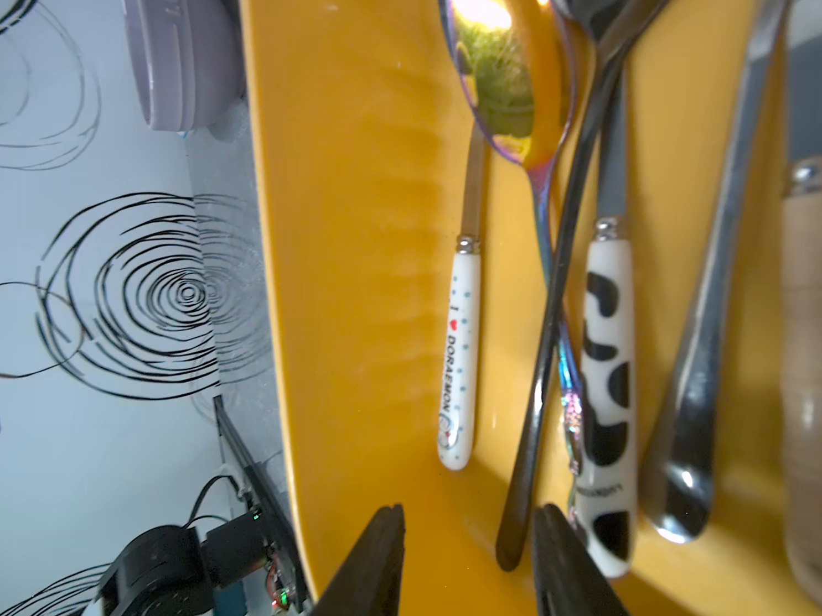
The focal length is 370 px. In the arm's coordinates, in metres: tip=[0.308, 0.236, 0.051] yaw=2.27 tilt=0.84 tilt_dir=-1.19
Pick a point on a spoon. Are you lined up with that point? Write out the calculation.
Spoon: pixel (505, 31)
Spot straight below the gripper: (559, 457)
Error right in the image ~ -0.007 m
Error up in the image ~ 0.112 m
Image right, in the arm's axes = (cos(yaw), sin(yaw)) = (cos(2.27), sin(2.27)) = (-0.644, 0.765)
Image up, in the arm's axes = (-sin(yaw), cos(yaw)) = (-0.765, -0.644)
Move = error right * image right + error up * image up = -0.007 * (-0.644, 0.765) + 0.112 * (-0.765, -0.644) = (-0.081, -0.077) m
Goal = tip + move = (0.308, 0.236) + (-0.081, -0.077) = (0.227, 0.159) m
Length of the move = sqrt((-0.081)**2 + (-0.077)**2) = 0.112 m
Lined up (within 0.02 m)? 0.112 >= 0.02, so no
